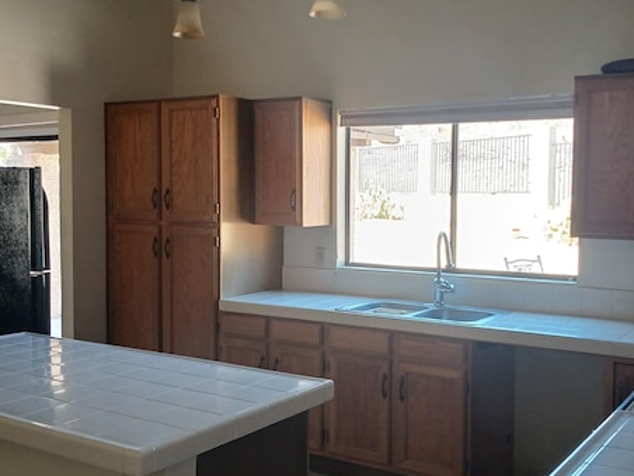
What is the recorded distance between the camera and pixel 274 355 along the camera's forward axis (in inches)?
161

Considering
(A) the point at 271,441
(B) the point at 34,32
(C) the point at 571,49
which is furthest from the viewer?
(B) the point at 34,32

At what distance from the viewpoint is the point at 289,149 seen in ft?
14.0

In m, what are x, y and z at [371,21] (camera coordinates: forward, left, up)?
(4.28, -0.31, 1.22)

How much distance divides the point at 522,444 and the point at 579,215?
4.19 ft

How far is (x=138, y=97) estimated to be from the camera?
494 cm

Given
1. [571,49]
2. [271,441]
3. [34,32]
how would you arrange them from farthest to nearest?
[34,32], [571,49], [271,441]

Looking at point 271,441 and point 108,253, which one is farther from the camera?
point 108,253

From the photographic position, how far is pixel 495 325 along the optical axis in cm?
345

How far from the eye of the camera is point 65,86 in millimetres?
4533

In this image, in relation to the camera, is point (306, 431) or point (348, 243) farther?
point (348, 243)

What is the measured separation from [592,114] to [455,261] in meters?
1.16

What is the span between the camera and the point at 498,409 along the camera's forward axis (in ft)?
12.2

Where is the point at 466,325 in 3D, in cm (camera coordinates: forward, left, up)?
(344, -68, -40)

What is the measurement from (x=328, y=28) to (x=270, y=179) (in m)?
0.95

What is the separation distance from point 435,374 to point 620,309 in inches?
37.6

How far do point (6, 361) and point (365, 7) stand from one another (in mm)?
2824

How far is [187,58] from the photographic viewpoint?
5.10 m

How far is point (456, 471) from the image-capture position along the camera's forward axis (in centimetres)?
348

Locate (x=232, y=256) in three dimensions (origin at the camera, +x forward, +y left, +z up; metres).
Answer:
(4.38, 0.49, -0.11)

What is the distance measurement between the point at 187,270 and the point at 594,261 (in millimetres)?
2227

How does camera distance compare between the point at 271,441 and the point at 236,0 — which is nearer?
the point at 271,441

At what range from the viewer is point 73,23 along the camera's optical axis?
15.0 feet
